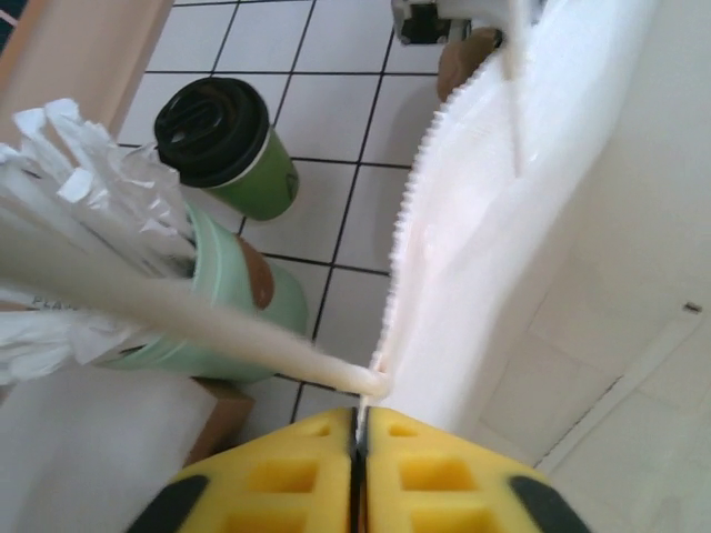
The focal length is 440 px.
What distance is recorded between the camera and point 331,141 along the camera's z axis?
420mm

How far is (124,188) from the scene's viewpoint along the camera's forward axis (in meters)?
0.18

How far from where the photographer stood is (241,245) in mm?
289

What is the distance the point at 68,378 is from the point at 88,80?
1.093ft

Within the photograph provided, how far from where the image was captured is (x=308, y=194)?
409 mm

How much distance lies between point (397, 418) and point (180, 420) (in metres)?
0.31

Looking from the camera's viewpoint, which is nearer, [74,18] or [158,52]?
[74,18]

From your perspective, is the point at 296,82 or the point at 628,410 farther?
the point at 296,82

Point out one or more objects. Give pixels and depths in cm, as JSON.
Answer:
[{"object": "black lid", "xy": [212, 132], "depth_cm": 30.2}]

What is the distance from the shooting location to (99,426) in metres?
0.36

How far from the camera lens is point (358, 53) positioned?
1.459ft

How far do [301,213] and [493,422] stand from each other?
237 millimetres

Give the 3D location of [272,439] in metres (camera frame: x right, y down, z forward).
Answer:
(-0.014, 0.030, 0.076)

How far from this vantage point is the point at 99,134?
17.7 cm

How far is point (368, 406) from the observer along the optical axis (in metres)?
0.09

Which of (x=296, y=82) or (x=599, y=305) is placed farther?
(x=296, y=82)

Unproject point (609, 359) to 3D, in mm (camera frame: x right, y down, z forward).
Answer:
(176, 62, 299)

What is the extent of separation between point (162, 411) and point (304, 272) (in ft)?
0.53
